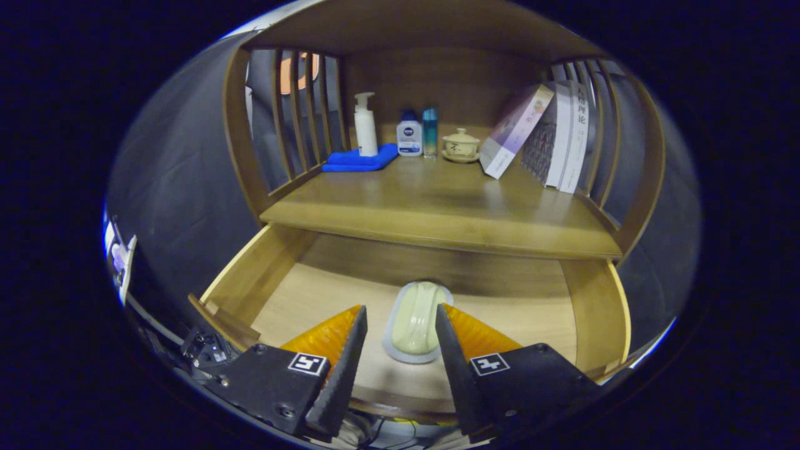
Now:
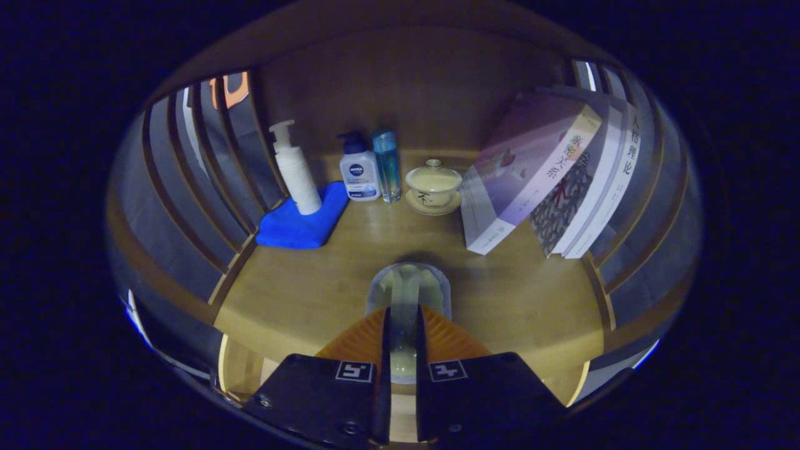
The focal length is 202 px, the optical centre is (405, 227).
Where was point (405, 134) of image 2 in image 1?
[444, 113]
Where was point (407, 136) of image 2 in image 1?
[444, 115]
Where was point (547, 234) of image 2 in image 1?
[542, 172]
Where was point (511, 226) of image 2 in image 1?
[512, 154]
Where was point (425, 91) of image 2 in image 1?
[458, 89]
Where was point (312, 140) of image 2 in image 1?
[379, 113]
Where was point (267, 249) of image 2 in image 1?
[329, 173]
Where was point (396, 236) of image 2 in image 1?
[436, 168]
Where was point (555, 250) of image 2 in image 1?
[549, 181]
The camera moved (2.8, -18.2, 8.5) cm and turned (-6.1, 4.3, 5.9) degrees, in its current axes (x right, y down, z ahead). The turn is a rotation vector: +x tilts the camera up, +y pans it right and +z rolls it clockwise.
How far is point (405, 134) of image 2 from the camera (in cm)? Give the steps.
Match in image 1: (444, 113)
Lens distortion: too large to triangulate
Depth ≈ 27.1 cm
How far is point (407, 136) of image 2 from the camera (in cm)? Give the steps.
Match in image 1: (444, 115)
Lens distortion: too large to triangulate
Depth ≈ 27.4 cm
